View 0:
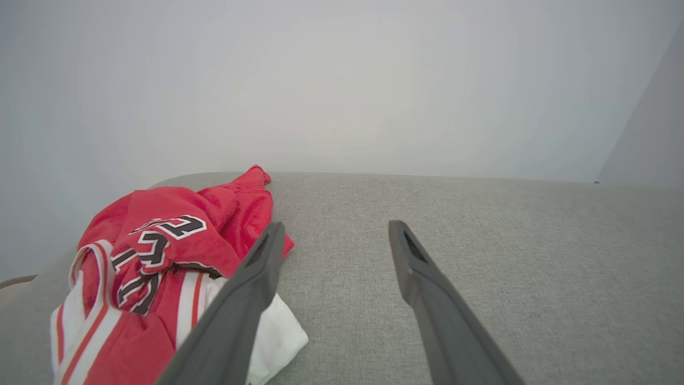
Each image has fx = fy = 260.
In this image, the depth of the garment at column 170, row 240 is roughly 19.2 centimetres.
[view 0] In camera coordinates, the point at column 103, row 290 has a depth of 18.0 centimetres.
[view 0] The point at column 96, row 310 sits 15.7 centimetres from the camera.
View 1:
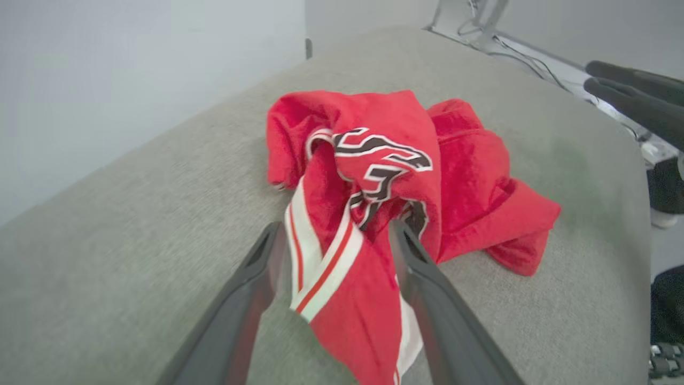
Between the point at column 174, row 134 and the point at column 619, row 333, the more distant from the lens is the point at column 174, row 134.
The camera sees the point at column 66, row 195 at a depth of 23.9 centimetres.
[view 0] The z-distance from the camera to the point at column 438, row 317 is 6.4 centimetres.
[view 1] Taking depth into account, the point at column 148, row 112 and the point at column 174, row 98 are 4.0 centimetres apart.
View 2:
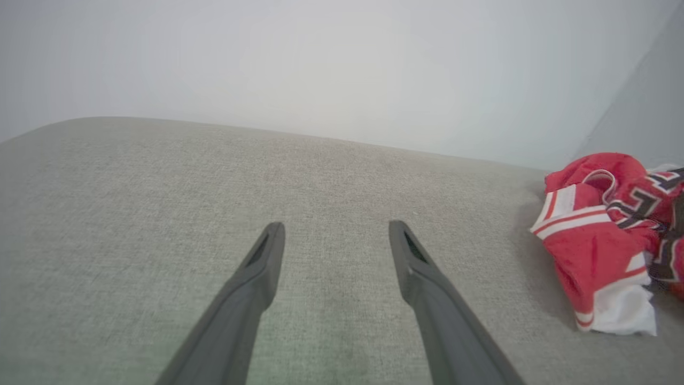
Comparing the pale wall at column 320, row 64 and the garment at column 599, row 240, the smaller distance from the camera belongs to the garment.
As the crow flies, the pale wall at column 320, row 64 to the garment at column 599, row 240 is 43.7 centimetres.
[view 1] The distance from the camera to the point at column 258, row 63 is 45.7 centimetres.
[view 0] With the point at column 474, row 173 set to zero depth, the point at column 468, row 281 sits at -39.0 centimetres.
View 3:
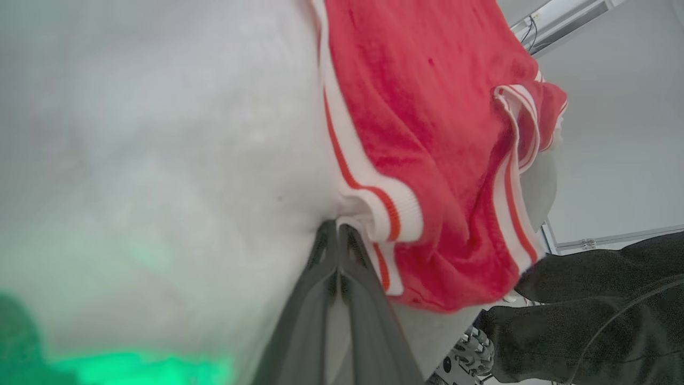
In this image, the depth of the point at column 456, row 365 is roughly 38.3 centimetres.
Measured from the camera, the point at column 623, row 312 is 35.6 centimetres away.
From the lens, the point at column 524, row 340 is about 43.2 centimetres away.
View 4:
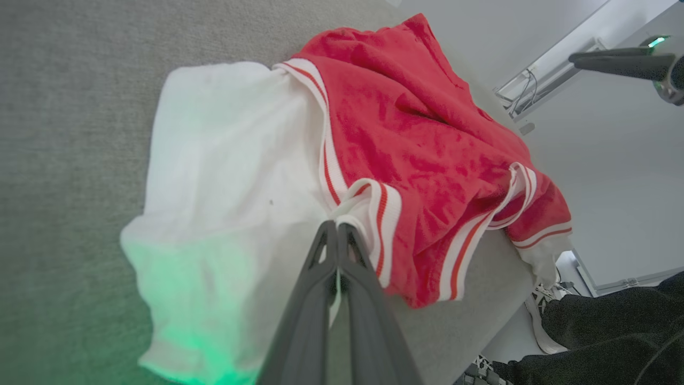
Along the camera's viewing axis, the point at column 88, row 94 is 9.5 centimetres out.
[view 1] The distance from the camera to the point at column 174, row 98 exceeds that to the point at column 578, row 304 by 17.3 centimetres.
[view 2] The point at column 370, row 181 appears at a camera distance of 26.6 centimetres.
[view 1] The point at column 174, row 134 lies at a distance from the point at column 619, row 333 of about 45.7 centimetres.
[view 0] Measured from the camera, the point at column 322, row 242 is 28.9 centimetres away.
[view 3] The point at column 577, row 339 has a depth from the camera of 38.0 centimetres.
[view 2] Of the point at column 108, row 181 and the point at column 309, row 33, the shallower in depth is the point at column 108, row 181.
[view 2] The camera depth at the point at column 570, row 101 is 54.3 centimetres.
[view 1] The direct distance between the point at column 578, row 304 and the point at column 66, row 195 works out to 46.7 centimetres.
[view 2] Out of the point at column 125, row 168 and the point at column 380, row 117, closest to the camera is the point at column 125, row 168.
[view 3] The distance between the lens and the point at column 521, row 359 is 43.0 centimetres.
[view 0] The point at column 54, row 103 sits 55.1 centimetres from the camera.
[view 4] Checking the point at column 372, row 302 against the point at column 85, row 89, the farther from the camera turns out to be the point at column 85, row 89.
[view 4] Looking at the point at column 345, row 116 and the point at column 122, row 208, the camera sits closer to the point at column 122, row 208.
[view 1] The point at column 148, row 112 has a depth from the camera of 36.4 centimetres.
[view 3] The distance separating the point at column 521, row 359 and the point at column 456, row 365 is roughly 14.5 centimetres.
